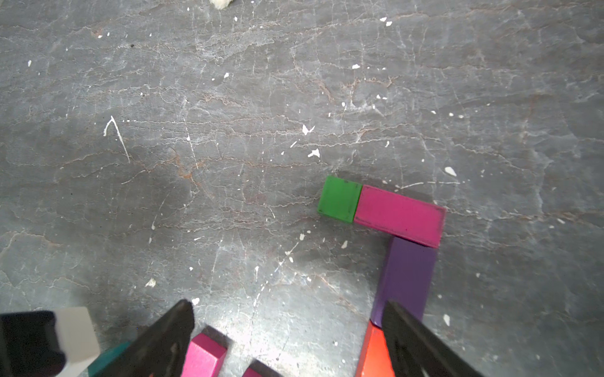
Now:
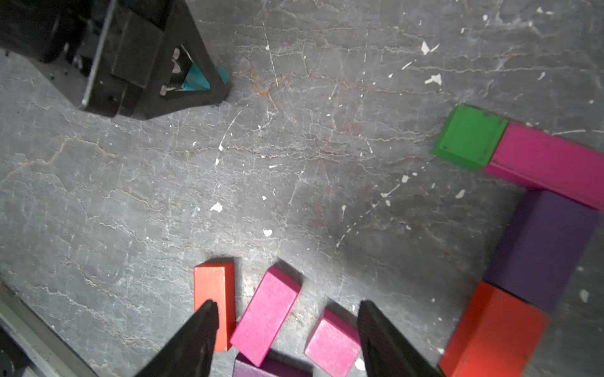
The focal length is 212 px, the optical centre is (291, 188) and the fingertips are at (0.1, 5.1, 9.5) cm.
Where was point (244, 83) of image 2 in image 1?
[170, 169]
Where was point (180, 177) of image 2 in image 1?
[118, 258]
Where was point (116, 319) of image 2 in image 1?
out of view
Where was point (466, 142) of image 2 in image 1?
[335, 204]
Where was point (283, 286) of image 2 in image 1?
[205, 353]
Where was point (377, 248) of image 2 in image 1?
[287, 302]
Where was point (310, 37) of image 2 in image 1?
[220, 128]
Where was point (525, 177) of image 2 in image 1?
[380, 228]
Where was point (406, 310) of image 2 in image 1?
[316, 358]
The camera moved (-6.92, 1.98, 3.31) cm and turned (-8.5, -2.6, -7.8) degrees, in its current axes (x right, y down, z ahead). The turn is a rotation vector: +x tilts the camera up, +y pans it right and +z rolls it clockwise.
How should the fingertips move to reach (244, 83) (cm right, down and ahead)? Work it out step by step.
Same point in image 1: (170, 169)
Lens distortion: small
Without the rotation = (170, 169) rotated by (8.5, 2.6, 7.8) degrees = (185, 122)
Parallax in x = 185 - 244 = -59 px
Pixels from centre = 185 - 291 = -106 px
Depth = (focal length · move right - pixels from centre · move ahead) / parallax = (212 · (-6.92) - (-106) · 3.31) / (-59) = (-1467.04 - (-350.86)) / (-59) = -1116.18 / (-59) = 18.9 cm
Right of the camera ≈ -4.2 cm
Down from the camera ≈ -8.9 cm
From the fingertips = (right, down, depth) - fingertips = (-4.2, -8.9, 18.9) - (0.1, 5.1, 9.5) = (-4.3, -14.0, 9.4) cm
Between the fingers? no
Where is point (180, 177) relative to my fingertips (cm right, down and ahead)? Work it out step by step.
Same point in image 1: (118, 258)
Lens distortion: small
Without the rotation = (118, 258) rotated by (8.5, 2.6, 7.8) degrees = (133, 201)
Parallax in x = 133 - 180 = -47 px
Pixels from centre = 133 - 291 = -158 px
Depth = (focal length · move right - pixels from centre · move ahead) / parallax = (212 · (-6.92) - (-158) · 3.31) / (-47) = (-1467.04 - (-522.98)) / (-47) = -944.06 / (-47) = 20.1 cm
Right of the camera = (x - centre x) · depth / focal length = (180 - 291) · 20.1 / 212 = -10.5 cm
Down from the camera = (y - centre y) · depth / focal length = (177 - 188) · 20.1 / 212 = -1.0 cm
From the fingertips = (right, down, depth) - fingertips = (-10.5, -1.0, 20.1) - (0.1, 5.1, 9.5) = (-10.6, -6.1, 10.6) cm
Between the fingers? no
